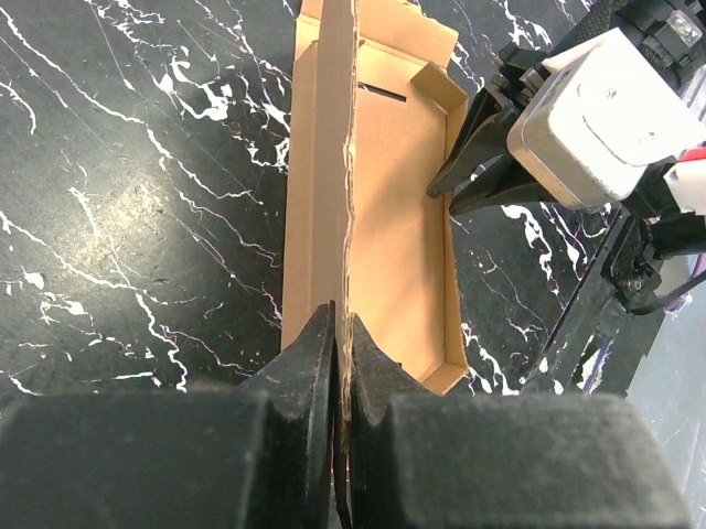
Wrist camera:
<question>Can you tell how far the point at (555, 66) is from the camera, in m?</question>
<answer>0.177</answer>
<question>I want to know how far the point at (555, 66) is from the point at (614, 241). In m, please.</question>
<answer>0.340</answer>
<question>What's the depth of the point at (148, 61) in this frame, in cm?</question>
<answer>23.7</answer>
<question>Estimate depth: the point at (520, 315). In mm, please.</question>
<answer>367</answer>
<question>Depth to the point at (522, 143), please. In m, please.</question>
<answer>0.151</answer>
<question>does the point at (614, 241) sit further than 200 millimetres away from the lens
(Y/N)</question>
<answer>Y.</answer>
